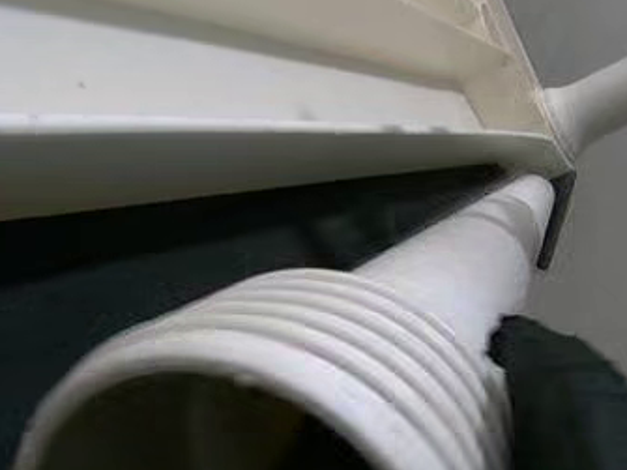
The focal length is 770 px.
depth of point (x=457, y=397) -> Approx. 75 mm
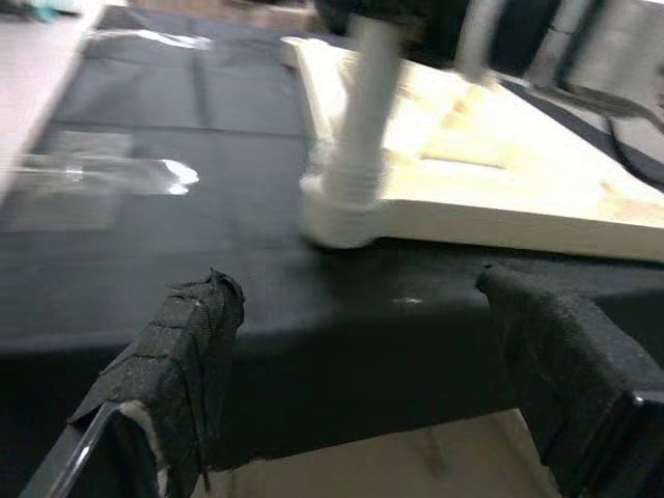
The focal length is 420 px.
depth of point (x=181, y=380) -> Approx. 67 mm
